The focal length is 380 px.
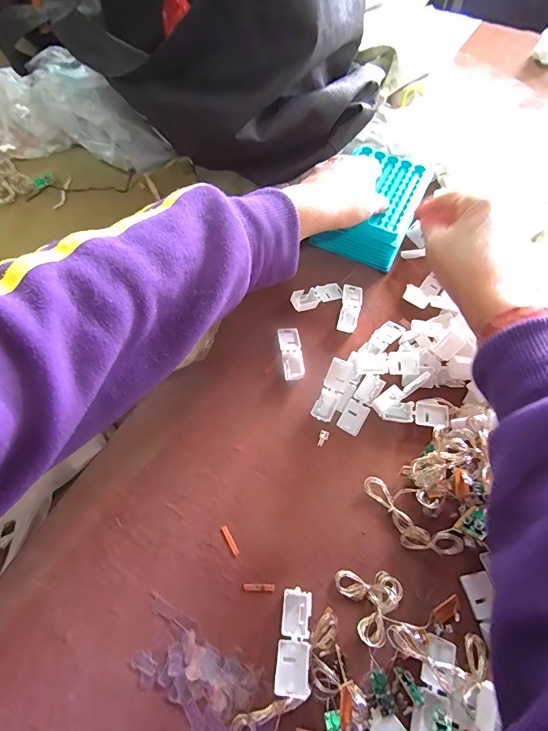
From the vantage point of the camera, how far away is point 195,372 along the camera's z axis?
346 millimetres

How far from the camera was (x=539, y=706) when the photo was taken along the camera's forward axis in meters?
0.141

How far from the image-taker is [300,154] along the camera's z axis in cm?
39.6

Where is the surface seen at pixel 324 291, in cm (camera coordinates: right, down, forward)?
(5.1, -7.6, 38.6)

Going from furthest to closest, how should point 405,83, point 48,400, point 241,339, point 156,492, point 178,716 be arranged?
point 405,83 > point 241,339 > point 156,492 > point 178,716 > point 48,400

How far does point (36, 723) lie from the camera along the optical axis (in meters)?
0.231

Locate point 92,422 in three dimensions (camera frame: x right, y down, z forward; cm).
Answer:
(-10.4, 3.3, 21.6)

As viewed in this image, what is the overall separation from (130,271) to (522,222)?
416 mm

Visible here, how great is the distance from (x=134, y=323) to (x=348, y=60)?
0.392m

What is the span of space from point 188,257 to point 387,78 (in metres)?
0.475

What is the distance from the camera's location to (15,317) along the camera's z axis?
0.554ft

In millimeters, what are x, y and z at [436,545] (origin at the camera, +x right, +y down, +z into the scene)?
(117, 130, 271)

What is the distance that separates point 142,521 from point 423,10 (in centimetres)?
98.8

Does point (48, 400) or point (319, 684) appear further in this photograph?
point (319, 684)

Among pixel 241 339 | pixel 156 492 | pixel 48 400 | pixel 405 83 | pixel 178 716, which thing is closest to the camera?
pixel 48 400

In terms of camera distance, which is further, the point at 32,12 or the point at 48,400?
the point at 32,12

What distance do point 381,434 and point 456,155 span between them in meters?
0.385

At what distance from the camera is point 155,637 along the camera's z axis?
0.826 feet

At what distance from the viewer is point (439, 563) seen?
0.271 metres

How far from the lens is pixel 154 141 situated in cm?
40.3

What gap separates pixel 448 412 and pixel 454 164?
0.329m

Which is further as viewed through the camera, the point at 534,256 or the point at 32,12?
the point at 534,256

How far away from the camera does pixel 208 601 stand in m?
0.263
